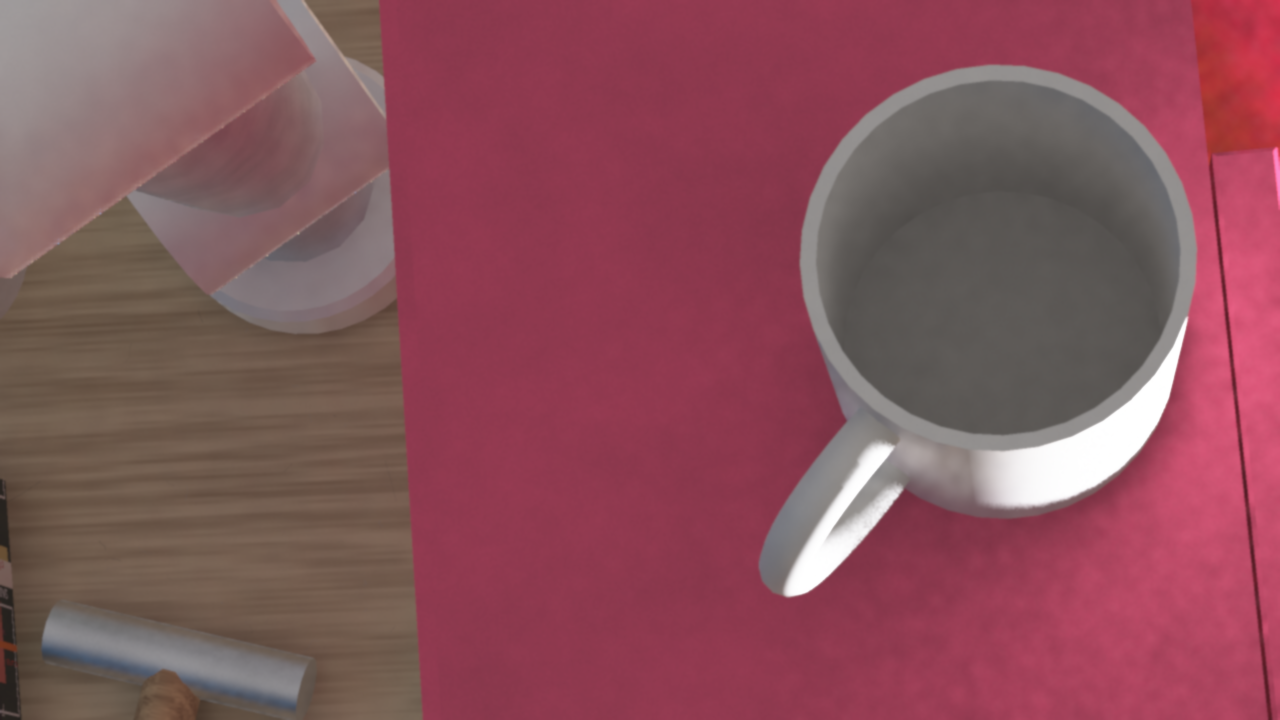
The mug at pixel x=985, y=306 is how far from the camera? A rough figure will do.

28 inches

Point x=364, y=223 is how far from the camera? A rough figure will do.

54 inches

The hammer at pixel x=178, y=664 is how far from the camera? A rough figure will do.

54 inches

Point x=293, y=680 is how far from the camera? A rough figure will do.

53 inches

